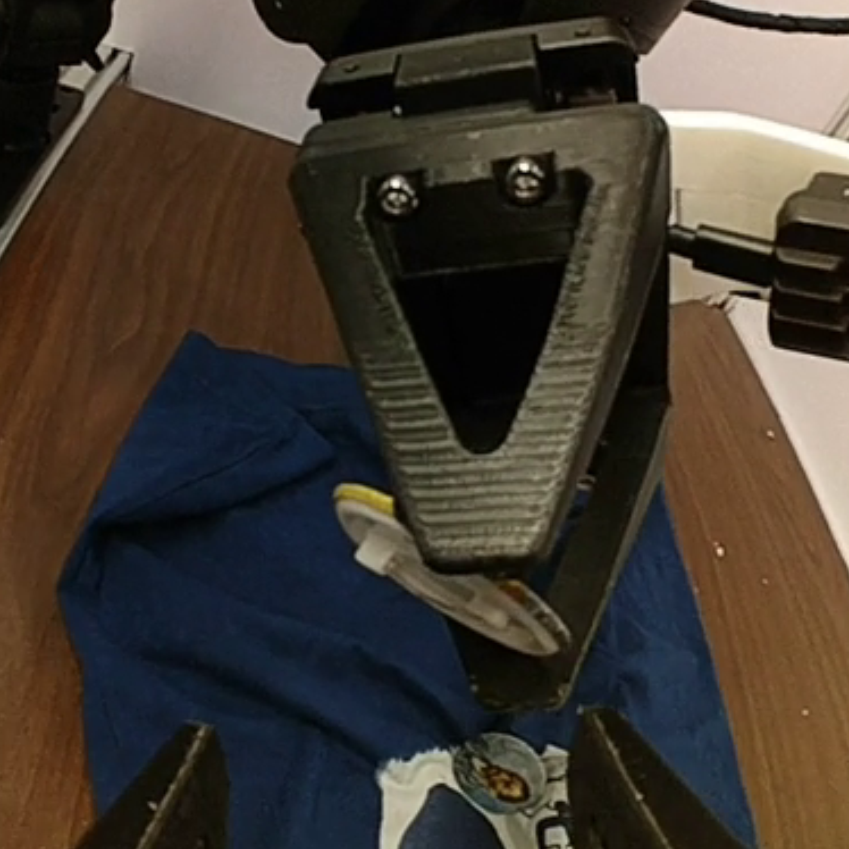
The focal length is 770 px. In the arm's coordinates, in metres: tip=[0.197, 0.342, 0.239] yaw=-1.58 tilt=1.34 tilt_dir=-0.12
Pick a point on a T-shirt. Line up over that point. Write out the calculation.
T-shirt: at (221, 607)
Spot straight below the gripper: below the picture
Gap right in the picture ≈ 0.011 m
Gap up in the picture ≈ 0.139 m
Picture right, in the arm's axes = (cos(yaw), sin(yaw)) = (cos(-1.58), sin(-1.58)) = (-0.009, -1.000)
Picture up, in the arm's axes = (-sin(yaw), cos(yaw)) = (1.000, -0.009)
Move = gap right * picture right + gap up * picture up = 0.011 * (-0.009, -1.000) + 0.139 * (1.000, -0.009) = (0.139, -0.012) m
Target = tip + move = (0.197, 0.342) + (0.139, -0.012) = (0.336, 0.330) m
Distance to move = sqrt(0.139^2 + (-0.012)^2) = 0.140 m
Lined up already (within 0.02 m)? 0.140 >= 0.02, so no
